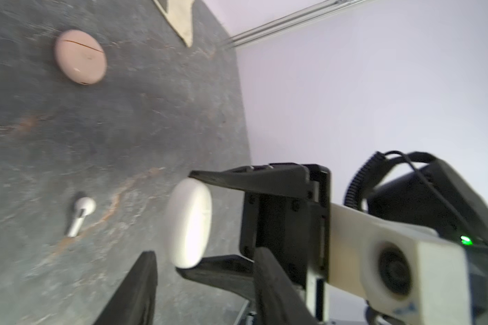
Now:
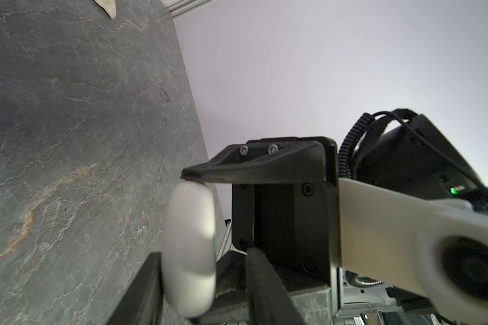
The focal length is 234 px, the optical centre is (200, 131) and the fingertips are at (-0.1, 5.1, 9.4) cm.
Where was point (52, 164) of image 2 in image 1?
[135, 161]
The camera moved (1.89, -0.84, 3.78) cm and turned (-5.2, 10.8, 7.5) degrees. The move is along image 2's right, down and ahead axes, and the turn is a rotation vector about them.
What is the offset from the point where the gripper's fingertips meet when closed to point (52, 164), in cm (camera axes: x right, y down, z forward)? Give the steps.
Match in image 1: (135, 161)
Lens distortion: small
Without the rotation = (135, 161) rotated by (5.2, -10.8, -7.5) degrees = (89, 153)
Parallax in x = 89 - 52 = 37 px
Pixels from centre = 89 - 200 = -111 px
Depth = (focal length * move right - pixels from centre * move ahead) / parallax = (234 * 1.89 - (-111) * 3.78) / 37 = (442.26 - (-419.58)) / 37 = 861.84 / 37 = 23.3 cm
Right of the camera ≈ -14.9 cm
Down from the camera ≈ 3.1 cm
From the fingertips = (right, down, depth) - fingertips = (-14.9, 3.1, 23.3) - (-0.1, 5.1, 9.4) = (-14.8, -2.0, 13.9) cm
Between the fingers? no
